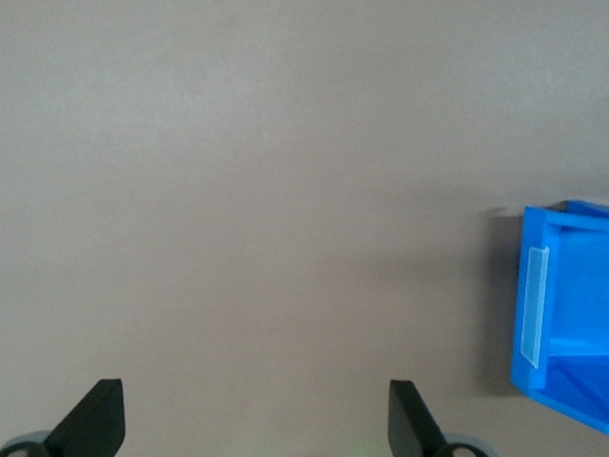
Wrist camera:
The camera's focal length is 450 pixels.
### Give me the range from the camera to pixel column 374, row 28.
About 0.573m from the camera.

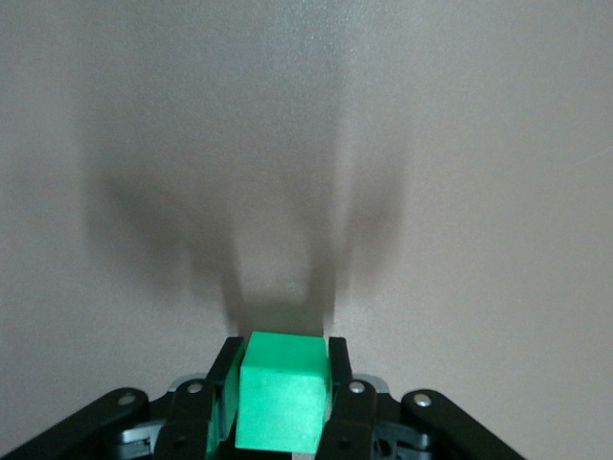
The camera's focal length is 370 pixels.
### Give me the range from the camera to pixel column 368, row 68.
About 0.158m from the camera.

